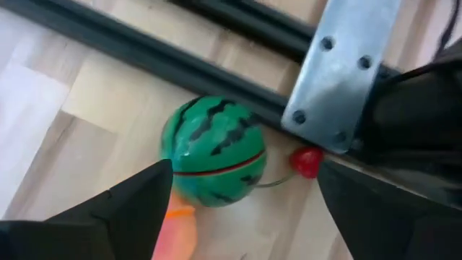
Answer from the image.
> Along the gripper frame's vertical axis, how far is the striped melon @ (213, 151) from where the gripper points? (Unit: centimetres)
up: 0.6 centimeters
> I need to line up with the striped melon @ (213, 151). How far sideways? (Unit: centimetres)
left: 1.8 centimeters
> Tell me the along-axis distance from the gripper's tips to the cherry @ (308, 160). (Unit: centimetres)
around 4.6 centimeters
